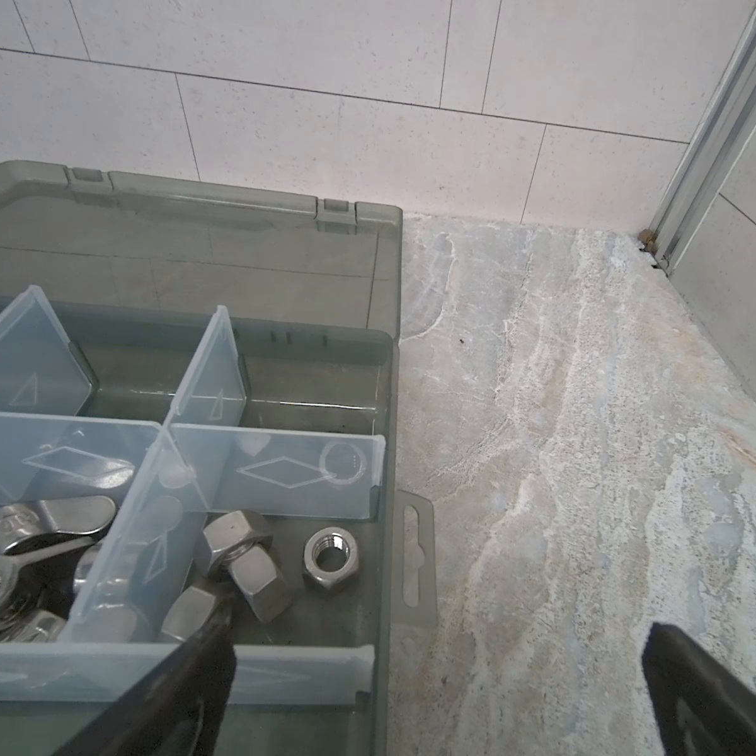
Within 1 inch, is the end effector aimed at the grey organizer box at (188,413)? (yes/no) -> no
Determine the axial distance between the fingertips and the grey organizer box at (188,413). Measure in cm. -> 7.5
